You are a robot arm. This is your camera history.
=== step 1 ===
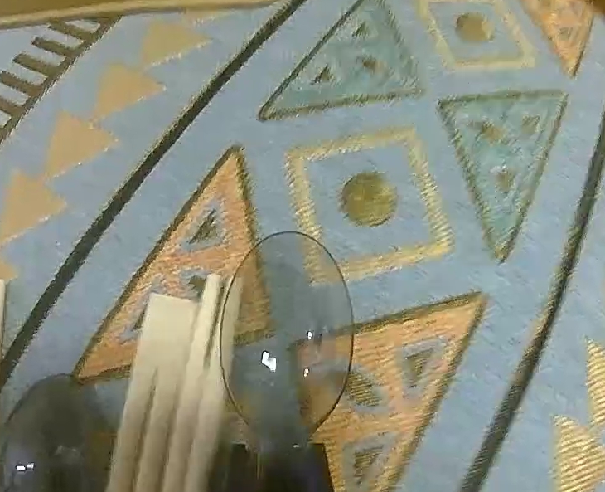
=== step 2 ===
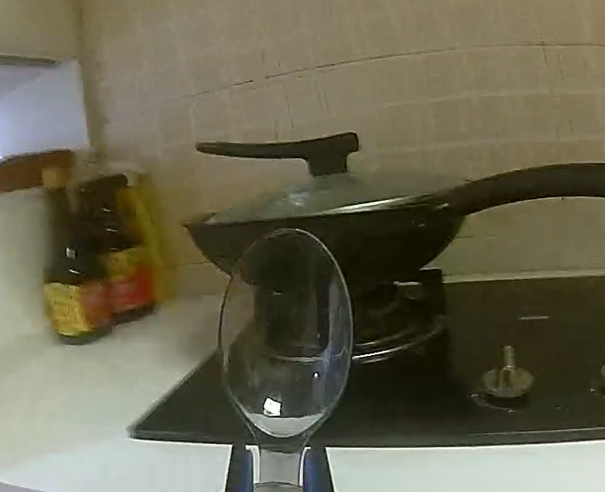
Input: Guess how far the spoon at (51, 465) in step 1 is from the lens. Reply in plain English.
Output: I'd estimate 12.0 cm.
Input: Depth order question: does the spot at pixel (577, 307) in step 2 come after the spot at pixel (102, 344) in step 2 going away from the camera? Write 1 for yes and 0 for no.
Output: 0
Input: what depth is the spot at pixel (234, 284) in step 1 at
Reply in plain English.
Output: Roughly 14.4 cm.
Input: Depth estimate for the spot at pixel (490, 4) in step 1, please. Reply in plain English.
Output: Somewhere near 20.4 cm.
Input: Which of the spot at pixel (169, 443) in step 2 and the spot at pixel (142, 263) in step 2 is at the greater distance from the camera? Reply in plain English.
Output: Probably the spot at pixel (142, 263) in step 2.
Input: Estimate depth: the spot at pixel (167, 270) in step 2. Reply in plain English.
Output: Looks like 95.1 cm.
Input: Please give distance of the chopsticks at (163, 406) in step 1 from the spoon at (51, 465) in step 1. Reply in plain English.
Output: Approximately 3.8 cm.
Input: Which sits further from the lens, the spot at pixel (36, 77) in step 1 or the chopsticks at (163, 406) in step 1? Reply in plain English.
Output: The more distant is the spot at pixel (36, 77) in step 1.
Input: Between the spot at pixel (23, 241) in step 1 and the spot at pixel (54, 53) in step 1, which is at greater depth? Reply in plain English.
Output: The spot at pixel (54, 53) in step 1 is farther.
